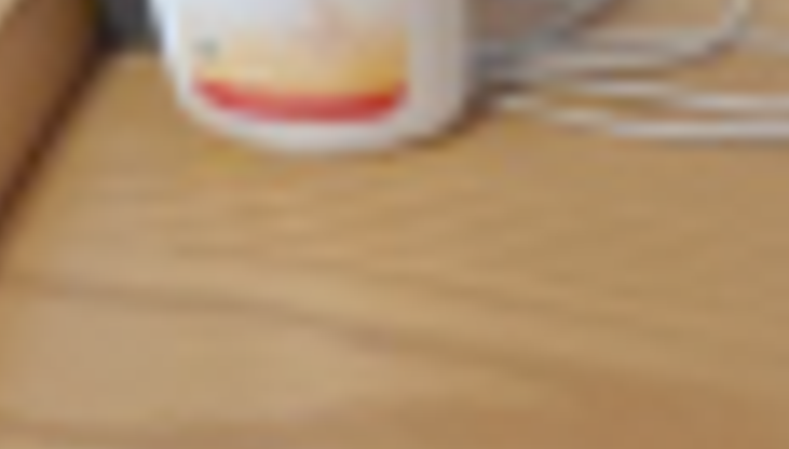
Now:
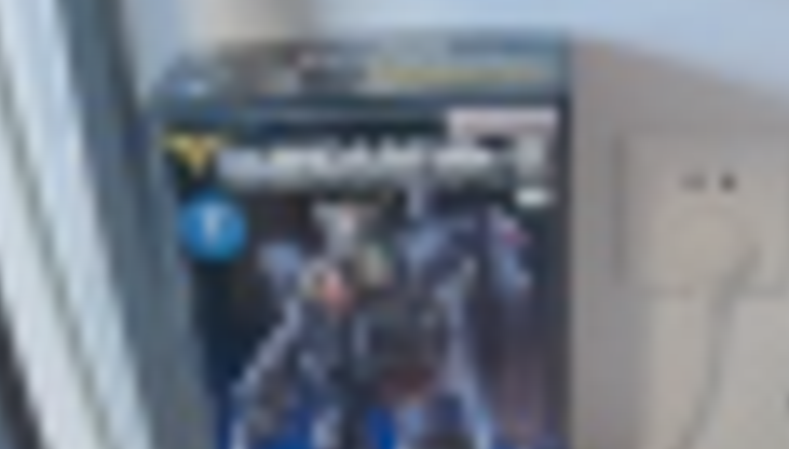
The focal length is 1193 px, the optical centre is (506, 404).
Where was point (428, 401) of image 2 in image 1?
out of view
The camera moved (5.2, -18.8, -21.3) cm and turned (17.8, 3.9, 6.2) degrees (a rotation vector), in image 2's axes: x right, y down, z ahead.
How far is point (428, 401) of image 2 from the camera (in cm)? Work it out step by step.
Same point in image 1: out of view, so can't triangulate
Depth by eye ≈ 59.4 cm
